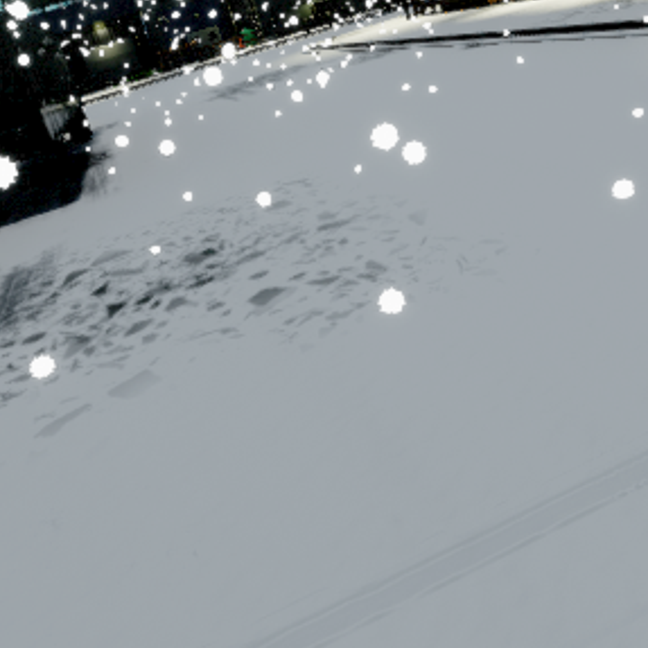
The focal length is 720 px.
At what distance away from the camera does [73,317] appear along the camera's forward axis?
8330mm

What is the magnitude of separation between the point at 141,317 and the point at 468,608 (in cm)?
525

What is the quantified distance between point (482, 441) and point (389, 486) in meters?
0.60

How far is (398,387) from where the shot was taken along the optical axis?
5.07m

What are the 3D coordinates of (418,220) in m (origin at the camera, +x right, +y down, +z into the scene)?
(1.07, -1.21, 8.11)

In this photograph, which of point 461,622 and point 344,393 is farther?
point 344,393

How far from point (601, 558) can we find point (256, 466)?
2.12m

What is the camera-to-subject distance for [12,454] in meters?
5.74

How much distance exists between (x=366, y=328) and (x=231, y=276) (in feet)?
8.46

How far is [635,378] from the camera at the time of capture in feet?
14.6

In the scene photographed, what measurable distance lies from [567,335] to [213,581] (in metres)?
2.83

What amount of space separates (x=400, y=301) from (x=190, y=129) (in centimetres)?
1833

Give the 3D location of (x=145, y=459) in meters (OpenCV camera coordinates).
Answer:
(-1.24, 0.90, 5.12)

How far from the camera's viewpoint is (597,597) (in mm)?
3195

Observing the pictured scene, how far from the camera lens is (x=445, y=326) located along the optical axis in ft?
18.6

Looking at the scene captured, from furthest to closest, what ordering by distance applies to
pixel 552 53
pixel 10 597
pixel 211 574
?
pixel 552 53 → pixel 10 597 → pixel 211 574

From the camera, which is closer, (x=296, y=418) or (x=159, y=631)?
(x=159, y=631)

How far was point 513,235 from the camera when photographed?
22.7 ft

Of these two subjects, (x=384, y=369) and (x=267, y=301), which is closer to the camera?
(x=384, y=369)

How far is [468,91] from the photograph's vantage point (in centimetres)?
1444

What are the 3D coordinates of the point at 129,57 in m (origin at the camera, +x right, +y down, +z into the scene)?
(-19.22, -26.49, 68.21)

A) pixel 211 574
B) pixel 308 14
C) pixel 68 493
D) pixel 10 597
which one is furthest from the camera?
pixel 308 14

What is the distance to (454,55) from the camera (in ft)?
66.0
